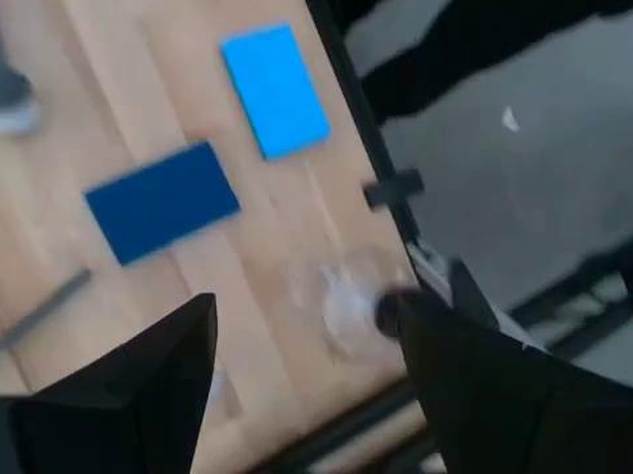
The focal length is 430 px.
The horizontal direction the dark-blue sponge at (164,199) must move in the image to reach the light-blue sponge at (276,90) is right.
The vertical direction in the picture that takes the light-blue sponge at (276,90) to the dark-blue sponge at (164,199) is down.
